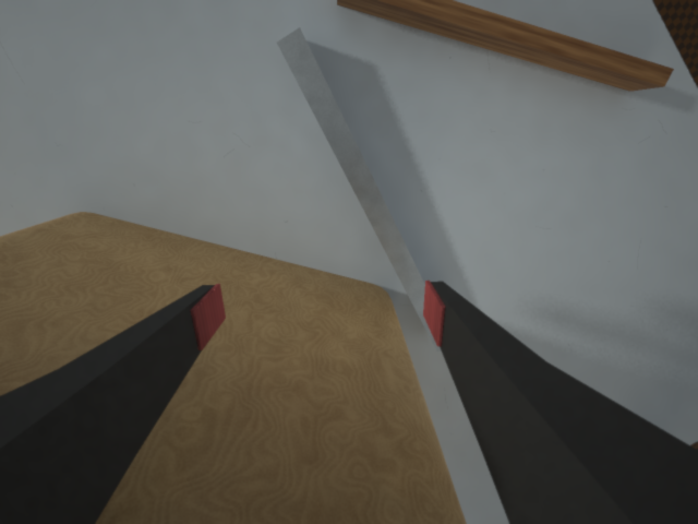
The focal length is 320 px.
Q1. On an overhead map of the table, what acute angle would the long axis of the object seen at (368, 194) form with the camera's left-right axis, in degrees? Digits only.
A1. 62

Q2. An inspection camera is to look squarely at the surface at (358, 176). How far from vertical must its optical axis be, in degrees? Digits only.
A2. 0

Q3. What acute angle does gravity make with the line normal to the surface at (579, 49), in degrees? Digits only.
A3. 0

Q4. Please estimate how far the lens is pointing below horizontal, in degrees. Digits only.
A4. 67

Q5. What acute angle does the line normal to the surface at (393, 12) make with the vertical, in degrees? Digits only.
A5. 90

